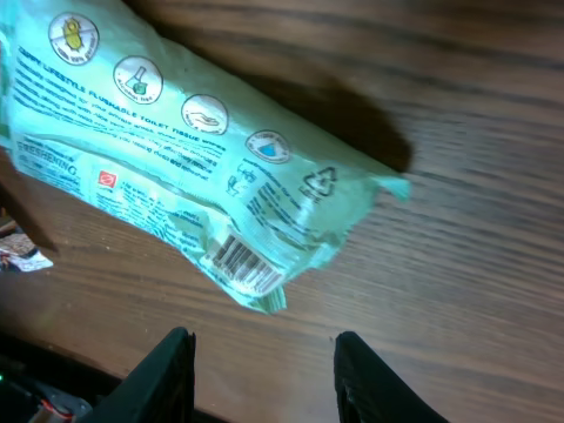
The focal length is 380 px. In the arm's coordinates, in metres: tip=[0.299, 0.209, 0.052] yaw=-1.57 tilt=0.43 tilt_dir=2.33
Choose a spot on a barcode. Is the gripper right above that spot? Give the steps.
Barcode: pixel (244, 261)
Where the gripper would land: (309, 254)
Gap right in the picture ≈ -0.021 m
Gap up in the picture ≈ -0.007 m
Picture right, in the arm's axes = (cos(yaw), sin(yaw)) = (cos(-1.57), sin(-1.57)) = (0.001, -1.000)
Picture up, in the arm's axes = (-sin(yaw), cos(yaw)) = (1.000, 0.001)
Move = gap right × picture right + gap up × picture up = -0.021 × (0.001, -1.000) + (-0.007) × (1.000, 0.001) = (-0.007, 0.021) m
New position = tip + move = (0.299, 0.209) + (-0.007, 0.021) = (0.292, 0.230) m
Distance to move = √((-0.007)² + 0.021²) = 0.022 m
Lined up (within 0.02 m)? 0.022 ≥ 0.02, so no
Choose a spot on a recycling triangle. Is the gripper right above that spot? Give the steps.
Recycling triangle: pixel (321, 182)
Where the gripper would land: (309, 254)
Gap right in the picture ≈ 0.001 m
Gap up in the picture ≈ 0.028 m
Picture right, in the arm's axes = (cos(yaw), sin(yaw)) = (cos(-1.57), sin(-1.57)) = (0.001, -1.000)
Picture up, in the arm's axes = (-sin(yaw), cos(yaw)) = (1.000, 0.001)
Move = gap right × picture right + gap up × picture up = 0.001 × (0.001, -1.000) + 0.028 × (1.000, 0.001) = (0.028, -0.001) m
New position = tip + move = (0.299, 0.209) + (0.028, -0.001) = (0.327, 0.208) m
Distance to move = √(0.028² + (-0.001)²) = 0.028 m
Lined up (within 0.02 m)? 0.028 ≥ 0.02, so no
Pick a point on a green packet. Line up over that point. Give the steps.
Green packet: pixel (185, 176)
Where the gripper would land: (309, 254)
Gap right in the picture ≈ -0.039 m
Gap up in the picture ≈ 0.022 m
Picture right, in the arm's axes = (cos(yaw), sin(yaw)) = (cos(-1.57), sin(-1.57)) = (0.001, -1.000)
Picture up, in the arm's axes = (-sin(yaw), cos(yaw)) = (1.000, 0.001)
Move = gap right × picture right + gap up × picture up = -0.039 × (0.001, -1.000) + 0.022 × (1.000, 0.001) = (0.022, 0.039) m
New position = tip + move = (0.299, 0.209) + (0.022, 0.039) = (0.321, 0.248) m
Distance to move = √(0.022² + 0.039²) = 0.045 m
Already lined up (within 0.02 m)? 0.045 ≥ 0.02, so no
